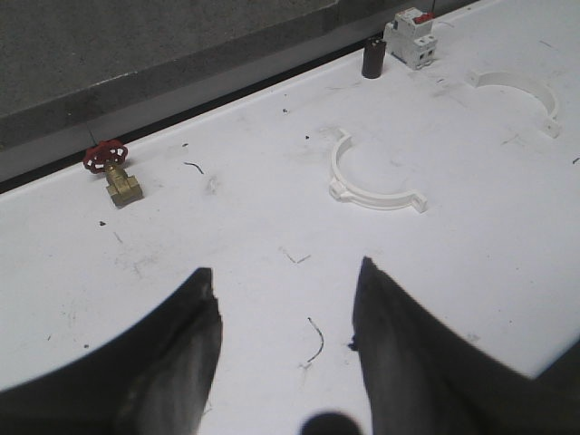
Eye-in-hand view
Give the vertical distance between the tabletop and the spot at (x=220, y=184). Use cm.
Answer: 0.0 centimetres
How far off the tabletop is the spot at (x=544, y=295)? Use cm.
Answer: 0.0 centimetres
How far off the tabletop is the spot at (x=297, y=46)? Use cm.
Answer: 4.8 centimetres
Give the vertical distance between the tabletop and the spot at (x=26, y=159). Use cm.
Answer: 2.8 centimetres
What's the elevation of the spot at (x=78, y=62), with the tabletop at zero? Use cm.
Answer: 9.6 centimetres
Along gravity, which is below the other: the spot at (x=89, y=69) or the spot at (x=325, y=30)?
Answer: the spot at (x=325, y=30)
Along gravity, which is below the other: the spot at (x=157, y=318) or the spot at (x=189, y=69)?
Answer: the spot at (x=189, y=69)
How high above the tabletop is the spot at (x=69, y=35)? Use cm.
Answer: 9.7 centimetres
